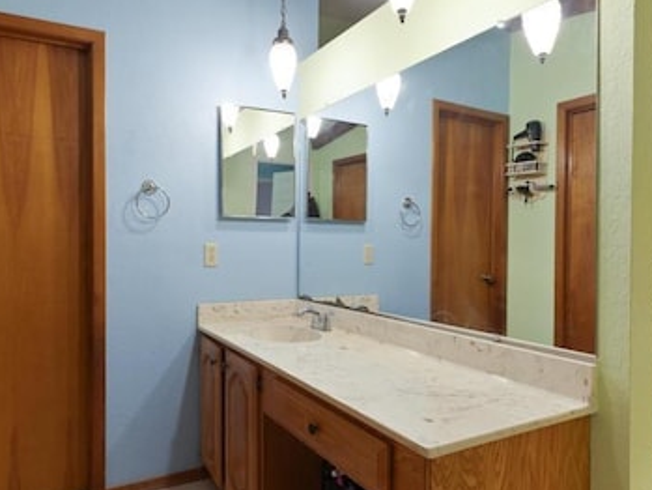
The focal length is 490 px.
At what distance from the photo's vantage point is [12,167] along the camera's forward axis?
205cm

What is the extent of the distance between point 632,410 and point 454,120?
1.14 metres

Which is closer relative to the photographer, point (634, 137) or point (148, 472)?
point (634, 137)

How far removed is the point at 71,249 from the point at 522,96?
6.41 ft

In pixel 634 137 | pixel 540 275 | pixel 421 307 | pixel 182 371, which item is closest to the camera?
pixel 634 137

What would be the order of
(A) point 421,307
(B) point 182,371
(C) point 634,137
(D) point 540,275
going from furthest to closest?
(B) point 182,371
(A) point 421,307
(D) point 540,275
(C) point 634,137

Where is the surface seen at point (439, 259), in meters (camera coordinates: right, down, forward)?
(0.45, 0.06, 1.98)

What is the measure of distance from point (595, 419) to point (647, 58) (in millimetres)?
920

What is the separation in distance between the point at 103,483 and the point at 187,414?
46 centimetres

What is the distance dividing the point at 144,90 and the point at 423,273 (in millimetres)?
1526

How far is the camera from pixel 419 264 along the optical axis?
207cm

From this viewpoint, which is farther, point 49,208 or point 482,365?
point 49,208

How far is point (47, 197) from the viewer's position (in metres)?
2.12

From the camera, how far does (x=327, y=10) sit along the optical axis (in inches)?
128

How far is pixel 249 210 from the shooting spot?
2502mm

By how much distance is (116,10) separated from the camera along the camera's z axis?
2.18 metres

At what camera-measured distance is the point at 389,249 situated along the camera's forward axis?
2217 mm

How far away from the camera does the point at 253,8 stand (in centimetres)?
251

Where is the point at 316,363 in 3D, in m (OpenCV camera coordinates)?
(-0.04, 0.41, 1.68)

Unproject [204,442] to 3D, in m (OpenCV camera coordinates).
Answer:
(-0.59, 0.95, 2.33)

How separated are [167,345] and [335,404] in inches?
50.5

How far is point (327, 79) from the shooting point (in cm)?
246

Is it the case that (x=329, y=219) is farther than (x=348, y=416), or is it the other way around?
(x=329, y=219)
